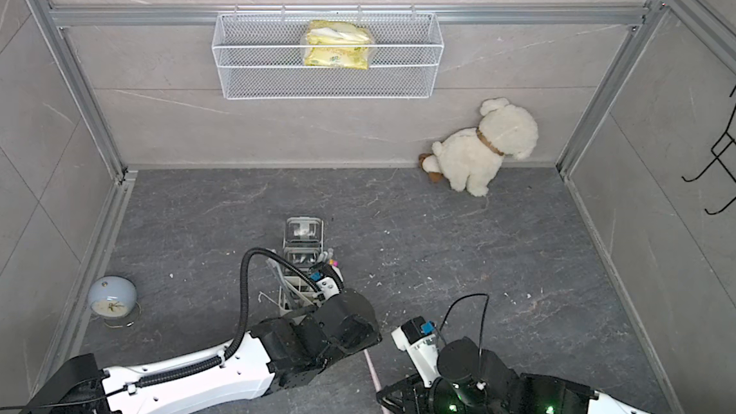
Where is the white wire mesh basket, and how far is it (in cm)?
(284, 55), 91.8 cm
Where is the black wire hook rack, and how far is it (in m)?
(727, 140), 0.775 m
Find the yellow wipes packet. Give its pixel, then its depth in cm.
(330, 43), 89.5 cm
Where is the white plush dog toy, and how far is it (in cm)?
(469, 159), 111.6 cm
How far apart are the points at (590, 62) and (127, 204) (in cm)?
113.1
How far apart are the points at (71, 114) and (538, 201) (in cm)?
113.1
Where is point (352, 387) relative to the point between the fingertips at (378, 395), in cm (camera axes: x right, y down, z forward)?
-2.9, 4.4, 14.6
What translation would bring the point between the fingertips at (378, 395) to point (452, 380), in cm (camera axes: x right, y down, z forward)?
6.6, -8.6, -17.1
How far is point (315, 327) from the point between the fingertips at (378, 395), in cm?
21.1
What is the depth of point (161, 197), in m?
1.175
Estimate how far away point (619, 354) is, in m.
0.917
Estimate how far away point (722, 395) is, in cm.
81.3
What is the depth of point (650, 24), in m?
0.933
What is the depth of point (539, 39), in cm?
99.8
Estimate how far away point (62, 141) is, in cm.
104.7
